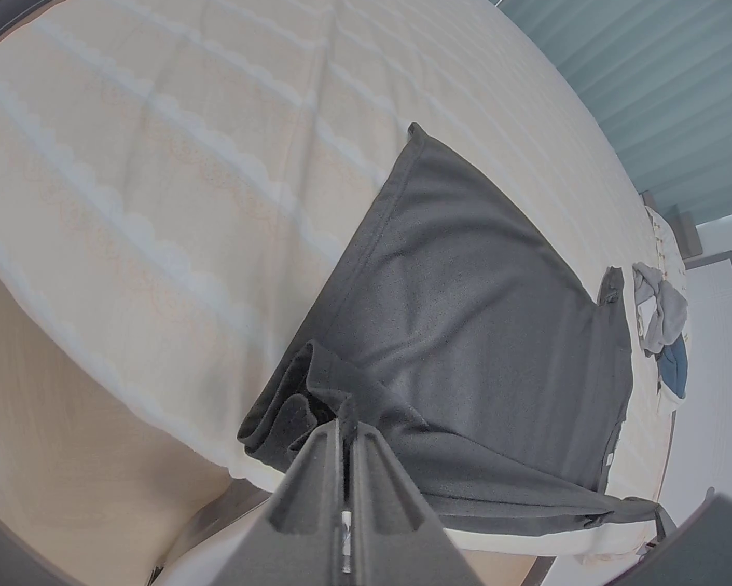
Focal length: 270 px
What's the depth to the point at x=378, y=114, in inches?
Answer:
8.6in.
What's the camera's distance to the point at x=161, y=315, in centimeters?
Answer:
12.1cm.
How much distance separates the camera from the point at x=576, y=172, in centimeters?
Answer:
43.9cm.
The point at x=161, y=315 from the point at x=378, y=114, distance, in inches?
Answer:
9.2in.
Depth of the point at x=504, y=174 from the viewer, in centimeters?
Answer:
29.2cm.
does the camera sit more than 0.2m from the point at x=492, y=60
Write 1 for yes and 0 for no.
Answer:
1
